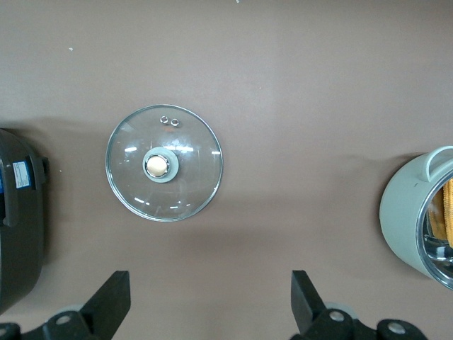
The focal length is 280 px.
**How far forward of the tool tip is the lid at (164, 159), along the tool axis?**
347 mm

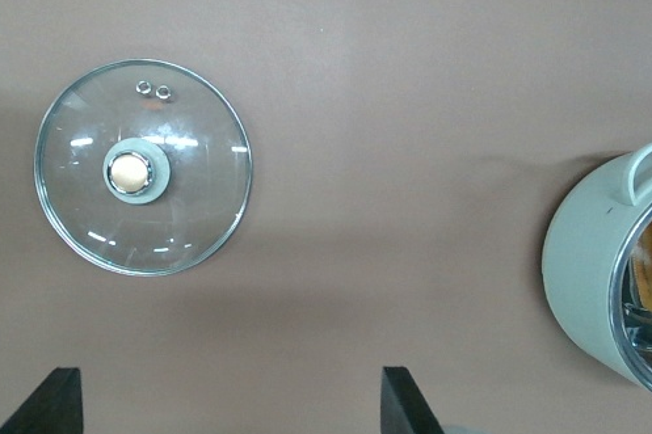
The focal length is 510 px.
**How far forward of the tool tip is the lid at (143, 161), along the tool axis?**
345 mm

